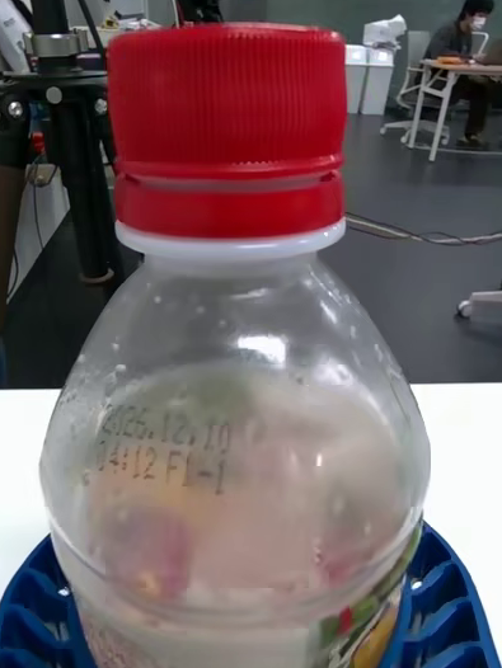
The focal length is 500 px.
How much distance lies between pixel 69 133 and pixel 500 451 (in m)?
0.489

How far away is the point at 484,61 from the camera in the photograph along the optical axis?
4.202 meters

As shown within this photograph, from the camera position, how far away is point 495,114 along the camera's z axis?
5.238 m

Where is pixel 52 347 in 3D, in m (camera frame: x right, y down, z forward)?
(-0.751, 0.052, 1.874)

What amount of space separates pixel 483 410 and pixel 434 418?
3.7 centimetres

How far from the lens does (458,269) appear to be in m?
2.555

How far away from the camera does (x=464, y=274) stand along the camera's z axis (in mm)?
2496

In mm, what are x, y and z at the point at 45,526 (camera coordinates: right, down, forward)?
(-101, 94, 239)

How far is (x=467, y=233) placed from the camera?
3000mm

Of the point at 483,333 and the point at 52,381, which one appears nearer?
the point at 52,381

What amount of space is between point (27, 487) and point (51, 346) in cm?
174.6

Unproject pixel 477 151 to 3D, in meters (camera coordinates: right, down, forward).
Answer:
(2.169, -1.747, 4.816)

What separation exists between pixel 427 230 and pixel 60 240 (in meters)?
2.158

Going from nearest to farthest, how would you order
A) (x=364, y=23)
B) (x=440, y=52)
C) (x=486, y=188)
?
1. (x=486, y=188)
2. (x=440, y=52)
3. (x=364, y=23)

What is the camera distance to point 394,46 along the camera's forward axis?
5750mm

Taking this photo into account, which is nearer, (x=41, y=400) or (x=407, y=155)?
(x=41, y=400)

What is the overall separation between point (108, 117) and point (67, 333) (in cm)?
158.4

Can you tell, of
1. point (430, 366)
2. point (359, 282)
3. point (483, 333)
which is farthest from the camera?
point (359, 282)

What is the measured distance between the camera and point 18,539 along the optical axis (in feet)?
0.761

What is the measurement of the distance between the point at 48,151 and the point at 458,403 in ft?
1.584

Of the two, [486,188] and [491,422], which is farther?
[486,188]

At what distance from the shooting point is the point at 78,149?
1.740 feet

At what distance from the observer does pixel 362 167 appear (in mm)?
4205
